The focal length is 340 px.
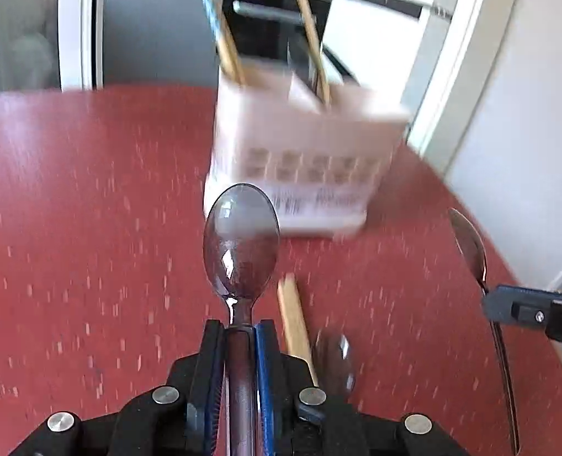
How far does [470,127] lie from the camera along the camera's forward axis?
0.554m

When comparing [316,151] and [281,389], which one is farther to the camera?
[316,151]

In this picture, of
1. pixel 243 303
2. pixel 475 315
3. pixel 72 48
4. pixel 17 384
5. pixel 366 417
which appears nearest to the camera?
pixel 366 417

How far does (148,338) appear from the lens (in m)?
0.208

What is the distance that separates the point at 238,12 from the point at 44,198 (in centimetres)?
175.5

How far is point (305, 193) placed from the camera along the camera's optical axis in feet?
0.920

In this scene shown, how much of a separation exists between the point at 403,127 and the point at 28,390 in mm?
332

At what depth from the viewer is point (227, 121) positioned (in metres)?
0.230

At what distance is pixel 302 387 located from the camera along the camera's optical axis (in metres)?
0.085

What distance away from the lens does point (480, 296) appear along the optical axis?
31.7 centimetres

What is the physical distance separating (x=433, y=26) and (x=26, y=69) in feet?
2.830

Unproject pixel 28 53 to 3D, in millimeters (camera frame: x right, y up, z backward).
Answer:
(-522, 387, -506)

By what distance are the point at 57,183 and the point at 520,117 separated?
757 millimetres

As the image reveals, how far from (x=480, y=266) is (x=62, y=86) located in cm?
68.2

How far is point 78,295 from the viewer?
0.704 ft

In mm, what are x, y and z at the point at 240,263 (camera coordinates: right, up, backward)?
(-15, -14, -128)

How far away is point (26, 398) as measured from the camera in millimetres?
147

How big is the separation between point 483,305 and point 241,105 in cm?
20.1

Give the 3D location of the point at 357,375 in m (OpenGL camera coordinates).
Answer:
(0.057, -0.104, -0.224)

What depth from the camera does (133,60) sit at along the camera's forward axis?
1.714m

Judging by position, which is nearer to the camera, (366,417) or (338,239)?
(366,417)

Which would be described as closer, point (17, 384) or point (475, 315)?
point (17, 384)

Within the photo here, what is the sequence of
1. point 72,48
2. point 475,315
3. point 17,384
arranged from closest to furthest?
point 17,384 < point 475,315 < point 72,48
